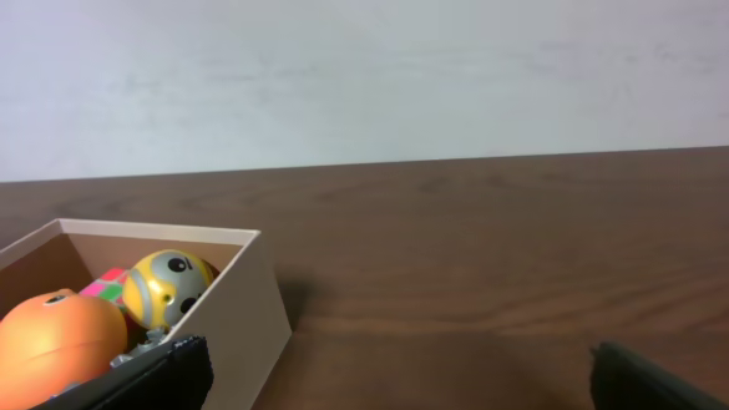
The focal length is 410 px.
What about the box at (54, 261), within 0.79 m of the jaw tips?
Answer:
yes
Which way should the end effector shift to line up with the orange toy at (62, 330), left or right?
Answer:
Left, judging by the image.
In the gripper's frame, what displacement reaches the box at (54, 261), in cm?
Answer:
The TCP reaches the box at (54, 261) after a tool-frame translation of 26.3 cm to the left, 8.3 cm down and 19.3 cm forward.
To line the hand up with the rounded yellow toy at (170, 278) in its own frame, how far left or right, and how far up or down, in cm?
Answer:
Aligning the claw with the rounded yellow toy at (170, 278) in the gripper's frame takes 15.3 cm to the left and 7.6 cm down.
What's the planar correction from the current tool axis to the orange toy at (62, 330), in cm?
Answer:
The alignment correction needed for the orange toy at (62, 330) in the gripper's own frame is 19.1 cm to the left and 8.1 cm down.
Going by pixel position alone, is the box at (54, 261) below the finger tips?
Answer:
No.
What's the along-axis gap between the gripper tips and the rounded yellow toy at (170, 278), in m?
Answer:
It's 0.159 m.
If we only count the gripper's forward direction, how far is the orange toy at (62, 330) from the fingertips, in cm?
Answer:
11.0 cm along the approach axis.
